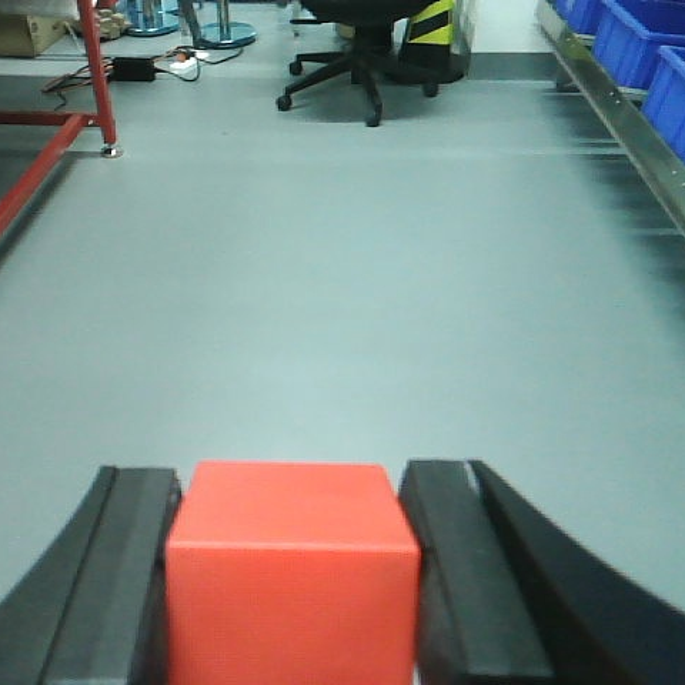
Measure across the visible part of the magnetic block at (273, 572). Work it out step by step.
Physical span ~ 3.5 cm
Edge pixels: (166, 572), (418, 572)
Span in the image = 418 - 166 = 252 px
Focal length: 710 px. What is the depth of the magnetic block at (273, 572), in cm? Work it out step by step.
Depth = focal length * physical span / span in the image = 710 * 3.5 / 252 = 9.9 cm
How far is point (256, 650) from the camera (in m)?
0.099
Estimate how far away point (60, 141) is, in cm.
225.3
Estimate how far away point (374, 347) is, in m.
1.637
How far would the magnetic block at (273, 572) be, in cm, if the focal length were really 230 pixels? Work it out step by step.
Depth = focal length * physical span / span in the image = 230 * 3.5 / 252 = 3.2 cm
